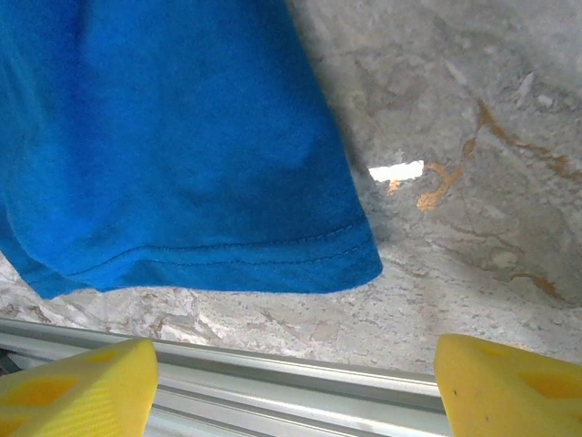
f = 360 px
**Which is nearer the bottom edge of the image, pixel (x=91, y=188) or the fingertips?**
the fingertips

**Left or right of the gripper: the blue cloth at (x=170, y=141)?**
left

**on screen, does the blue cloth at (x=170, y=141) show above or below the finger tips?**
above

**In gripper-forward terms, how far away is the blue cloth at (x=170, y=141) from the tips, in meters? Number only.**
0.036

